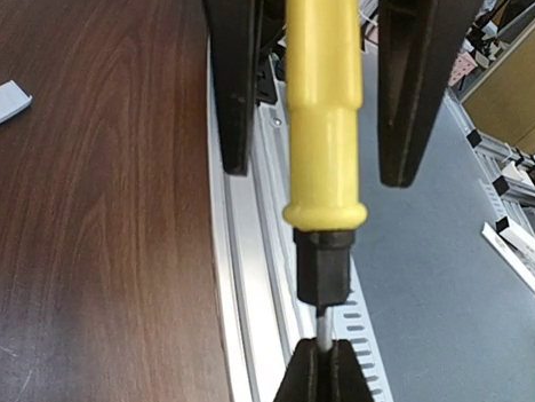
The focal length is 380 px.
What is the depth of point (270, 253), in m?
0.29
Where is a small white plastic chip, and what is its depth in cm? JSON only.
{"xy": [6, 101], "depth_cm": 22.7}
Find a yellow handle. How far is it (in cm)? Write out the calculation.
Pixel: (324, 34)
Edges: (287, 64), (360, 64)
Apparent span = 360 - 287 = 73 px
True span ≈ 1.6 cm
Distance from the camera = focal length * true span / apparent span = 380 * 1.6 / 73 = 8.3 cm
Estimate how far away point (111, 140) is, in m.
0.27
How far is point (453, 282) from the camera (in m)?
0.39
